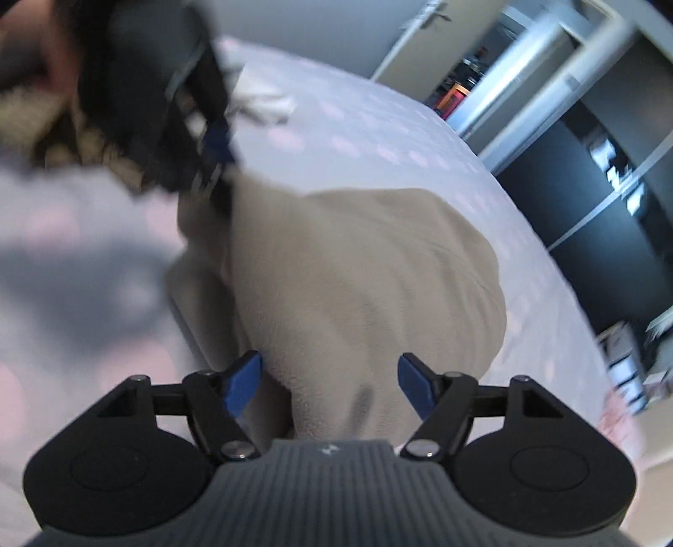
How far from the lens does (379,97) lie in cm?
112.1

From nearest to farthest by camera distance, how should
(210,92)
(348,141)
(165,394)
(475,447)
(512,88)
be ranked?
(475,447) → (165,394) → (210,92) → (348,141) → (512,88)

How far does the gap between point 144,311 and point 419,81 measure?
8.034ft

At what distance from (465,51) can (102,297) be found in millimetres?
2714

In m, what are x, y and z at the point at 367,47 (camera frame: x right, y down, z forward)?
(0.209, -1.477, 1.550)

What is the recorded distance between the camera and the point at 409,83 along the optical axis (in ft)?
6.35

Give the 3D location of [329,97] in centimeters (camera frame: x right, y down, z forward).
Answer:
(-1.3, -56.8, 84.0)

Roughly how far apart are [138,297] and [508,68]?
12.420 ft

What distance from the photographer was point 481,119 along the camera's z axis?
2.88 meters

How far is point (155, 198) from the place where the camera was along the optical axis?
347mm

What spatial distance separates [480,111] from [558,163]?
1.57 meters

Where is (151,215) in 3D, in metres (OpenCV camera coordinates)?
(-0.222, -0.085, 0.333)

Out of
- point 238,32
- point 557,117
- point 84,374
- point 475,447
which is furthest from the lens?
point 557,117

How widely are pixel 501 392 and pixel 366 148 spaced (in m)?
0.76

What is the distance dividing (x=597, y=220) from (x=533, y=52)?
2113 millimetres

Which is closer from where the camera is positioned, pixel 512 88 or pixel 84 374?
pixel 84 374

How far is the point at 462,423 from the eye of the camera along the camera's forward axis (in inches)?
2.71

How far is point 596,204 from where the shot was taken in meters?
1.52

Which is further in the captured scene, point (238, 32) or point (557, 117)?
point (557, 117)

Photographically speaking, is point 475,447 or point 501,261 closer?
point 475,447

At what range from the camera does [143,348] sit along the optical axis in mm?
248

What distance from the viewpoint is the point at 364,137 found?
2.568 feet

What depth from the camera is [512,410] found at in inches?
2.69
